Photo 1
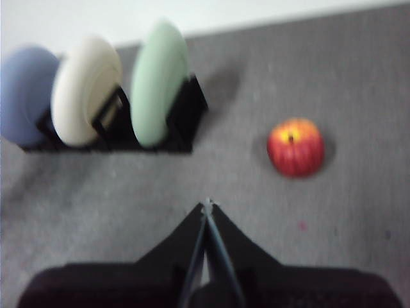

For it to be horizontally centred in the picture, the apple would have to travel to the left.
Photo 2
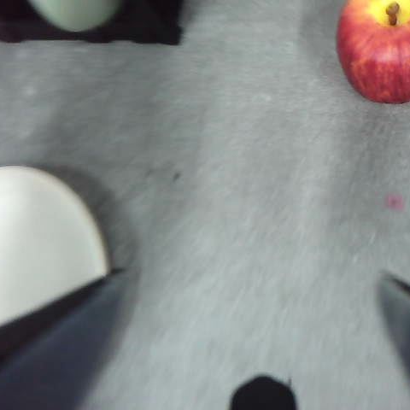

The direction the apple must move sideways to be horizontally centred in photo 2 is left.
